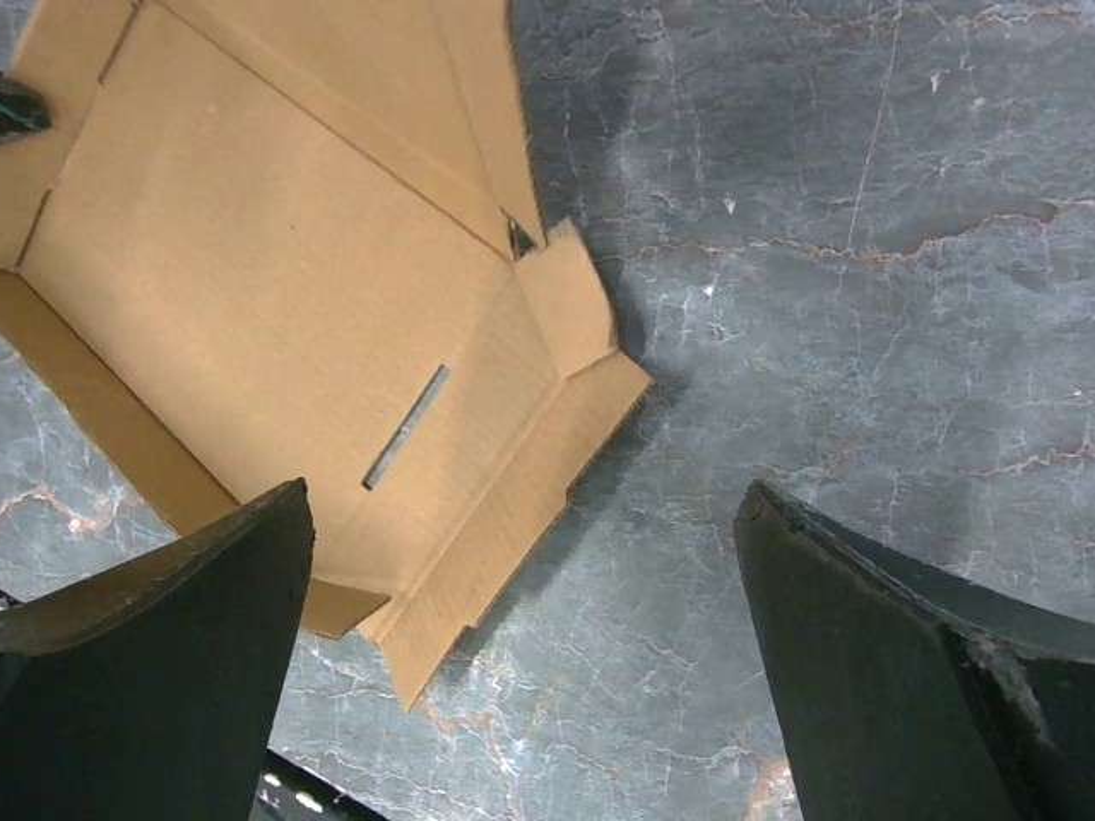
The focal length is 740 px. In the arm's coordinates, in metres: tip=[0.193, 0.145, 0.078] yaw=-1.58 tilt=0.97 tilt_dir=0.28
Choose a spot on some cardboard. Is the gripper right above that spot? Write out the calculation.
Cardboard: pixel (228, 252)
Going straight down, the gripper lands at: (618, 477)
Error right in the image ≈ -0.146 m
Error up in the image ≈ 0.079 m
Image right, in the arm's axes = (cos(yaw), sin(yaw)) = (cos(-1.58), sin(-1.58)) = (-0.009, -1.000)
Image up, in the arm's axes = (-sin(yaw), cos(yaw)) = (1.000, -0.009)
Move = error right × image right + error up × image up = -0.146 × (-0.009, -1.000) + 0.079 × (1.000, -0.009) = (0.080, 0.145) m
New position = tip + move = (0.193, 0.145) + (0.080, 0.145) = (0.273, 0.290) m
Distance to move = √(0.080² + 0.145²) = 0.166 m
Lined up (within 0.02 m)? 0.166 ≥ 0.02, so no
